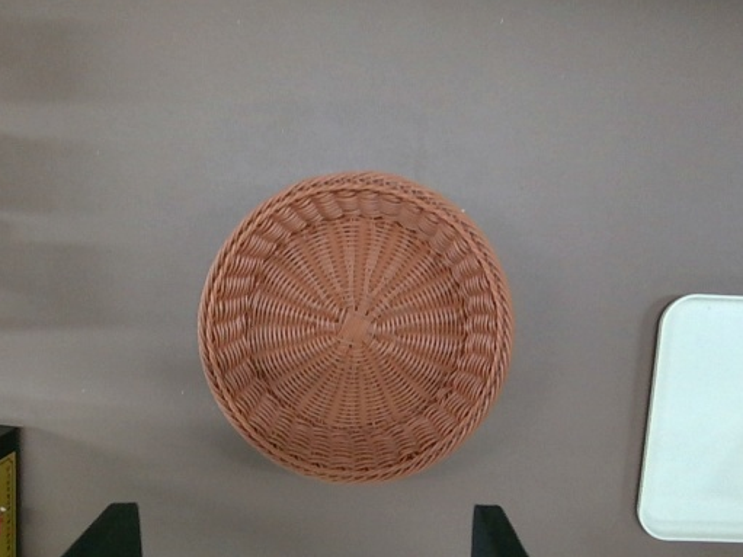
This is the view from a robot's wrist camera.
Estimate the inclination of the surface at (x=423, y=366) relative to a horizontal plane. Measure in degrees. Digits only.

2

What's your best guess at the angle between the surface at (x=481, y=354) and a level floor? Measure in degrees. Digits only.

60

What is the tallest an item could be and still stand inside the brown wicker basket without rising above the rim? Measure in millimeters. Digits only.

47

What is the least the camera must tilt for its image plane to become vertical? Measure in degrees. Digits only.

87

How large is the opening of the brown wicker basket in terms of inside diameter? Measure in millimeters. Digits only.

274

